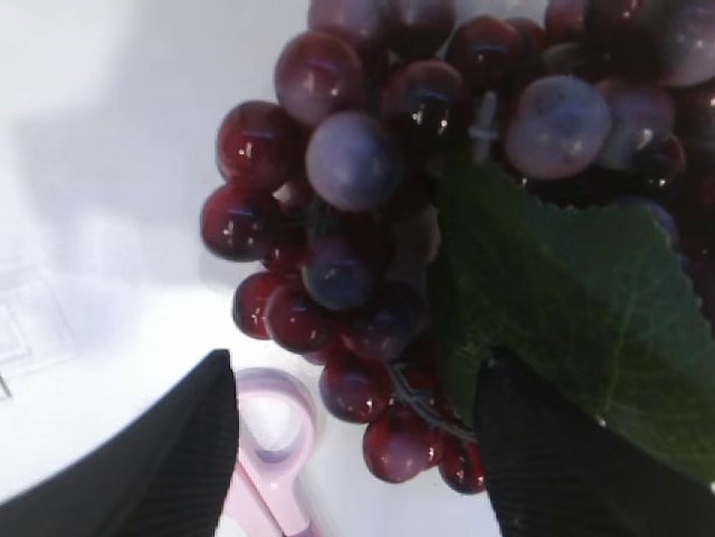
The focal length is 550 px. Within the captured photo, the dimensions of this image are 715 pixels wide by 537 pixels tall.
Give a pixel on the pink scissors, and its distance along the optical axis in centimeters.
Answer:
[268,448], 17.4 centimeters

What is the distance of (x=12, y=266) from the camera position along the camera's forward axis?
150 mm

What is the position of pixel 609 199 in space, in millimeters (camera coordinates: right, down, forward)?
(48, -9, 107)

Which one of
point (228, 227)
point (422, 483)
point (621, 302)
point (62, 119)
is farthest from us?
point (422, 483)

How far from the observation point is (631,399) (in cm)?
10.1

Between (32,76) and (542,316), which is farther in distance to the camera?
(32,76)

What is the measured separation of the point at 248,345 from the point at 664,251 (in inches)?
4.48

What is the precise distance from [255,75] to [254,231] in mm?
48

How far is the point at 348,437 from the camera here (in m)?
0.177

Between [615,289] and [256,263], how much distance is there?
9.6 centimetres

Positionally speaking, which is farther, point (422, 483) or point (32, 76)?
point (422, 483)

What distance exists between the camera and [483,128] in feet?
0.336

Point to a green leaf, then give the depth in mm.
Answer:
[570, 326], 107 mm

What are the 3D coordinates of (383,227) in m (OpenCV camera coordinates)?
(0.006, -0.005, 0.127)

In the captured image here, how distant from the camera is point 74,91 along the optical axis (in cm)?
14.0

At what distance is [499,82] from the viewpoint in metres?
0.118

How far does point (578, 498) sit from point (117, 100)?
134 mm

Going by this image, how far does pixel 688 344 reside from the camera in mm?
90

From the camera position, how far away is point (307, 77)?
10.5 cm
